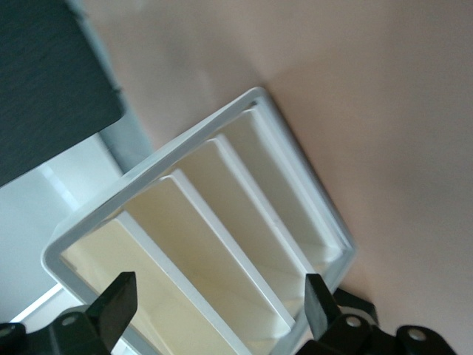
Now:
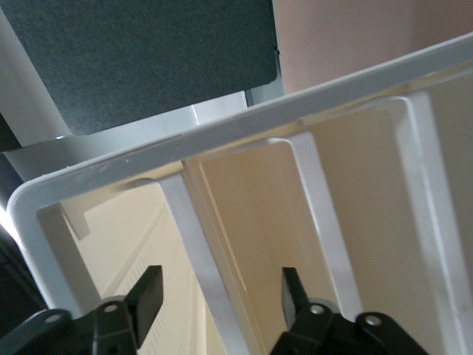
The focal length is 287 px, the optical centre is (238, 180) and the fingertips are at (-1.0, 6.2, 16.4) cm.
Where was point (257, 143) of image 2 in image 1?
[155, 182]
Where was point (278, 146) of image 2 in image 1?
[166, 180]
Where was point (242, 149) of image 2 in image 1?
[148, 187]
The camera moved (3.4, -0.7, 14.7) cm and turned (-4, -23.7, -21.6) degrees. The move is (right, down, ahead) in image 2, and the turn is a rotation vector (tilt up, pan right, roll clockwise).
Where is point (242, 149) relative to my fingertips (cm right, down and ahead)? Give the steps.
Same point in image 1: (148, 187)
Lens distortion: small
With the camera's turn undone = (148, 187) rotated by (4, 23.7, 21.6) degrees = (274, 157)
Shift in x = 274 - 242 = 32 px
Pixels from centre = 274 - 238 = 36 px
Depth = (focal length * move right - pixels from centre * move ahead) / shift = (287 * 3.4 - 36 * 14.7) / 32 = (975.8 - 529.2) / 32 = 446.6 / 32 = 14.0 cm
Right of the camera = (x - centre x) * depth / focal length = (242 - 238) * 14.0 / 287 = 0.2 cm
Down from the camera = (y - centre y) * depth / focal length = (149 - 180) * 14.0 / 287 = -1.5 cm
From the fingertips = (right, down, depth) - fingertips = (0.2, -1.5, 14.0) - (-1.0, 6.2, 16.4) = (1.2, -7.7, -2.4) cm
Would closing now pinch that exact spot? no
